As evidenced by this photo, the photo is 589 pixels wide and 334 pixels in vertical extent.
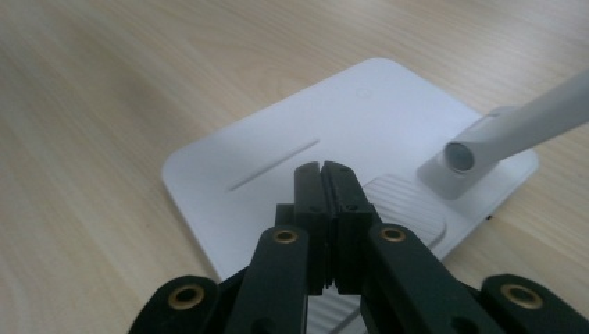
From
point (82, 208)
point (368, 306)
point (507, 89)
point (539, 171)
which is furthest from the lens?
point (507, 89)

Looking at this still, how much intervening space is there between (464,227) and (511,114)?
0.169 ft

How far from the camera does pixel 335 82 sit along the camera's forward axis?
0.641 feet

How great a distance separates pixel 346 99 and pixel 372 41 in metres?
0.095

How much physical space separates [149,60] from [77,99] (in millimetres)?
56

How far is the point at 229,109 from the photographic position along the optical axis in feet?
0.648

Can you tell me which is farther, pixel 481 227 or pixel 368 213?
pixel 481 227

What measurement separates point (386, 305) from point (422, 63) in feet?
0.716

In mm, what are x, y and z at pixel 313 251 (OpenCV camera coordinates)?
(5, 21, 76)

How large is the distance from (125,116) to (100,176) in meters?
0.046

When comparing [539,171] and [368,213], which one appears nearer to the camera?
[368,213]

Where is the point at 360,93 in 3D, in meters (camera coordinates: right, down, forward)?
(0.042, -0.046, 0.190)

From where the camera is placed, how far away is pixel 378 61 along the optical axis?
0.697ft

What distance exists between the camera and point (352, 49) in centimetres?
24.1

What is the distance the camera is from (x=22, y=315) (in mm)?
125

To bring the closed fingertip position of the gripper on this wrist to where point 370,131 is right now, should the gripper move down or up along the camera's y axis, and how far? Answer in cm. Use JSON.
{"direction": "up", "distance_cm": 2.6}

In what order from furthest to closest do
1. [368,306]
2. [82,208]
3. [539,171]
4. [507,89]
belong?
[507,89]
[539,171]
[82,208]
[368,306]

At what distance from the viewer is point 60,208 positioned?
0.153 m

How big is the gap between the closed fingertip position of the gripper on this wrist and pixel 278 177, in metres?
0.040

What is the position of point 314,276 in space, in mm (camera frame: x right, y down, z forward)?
(5, 28, 76)

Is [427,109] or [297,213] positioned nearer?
[297,213]

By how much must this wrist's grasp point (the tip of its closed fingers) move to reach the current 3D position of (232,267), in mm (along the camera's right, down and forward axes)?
(-34, 34, 9)

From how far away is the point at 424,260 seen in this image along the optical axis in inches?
2.39

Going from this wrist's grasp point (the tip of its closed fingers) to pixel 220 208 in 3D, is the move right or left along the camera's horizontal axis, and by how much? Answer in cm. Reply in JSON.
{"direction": "left", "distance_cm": 4.3}

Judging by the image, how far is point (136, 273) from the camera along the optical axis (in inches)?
5.34

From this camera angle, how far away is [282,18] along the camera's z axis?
26.5cm

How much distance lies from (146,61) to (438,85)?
215 millimetres
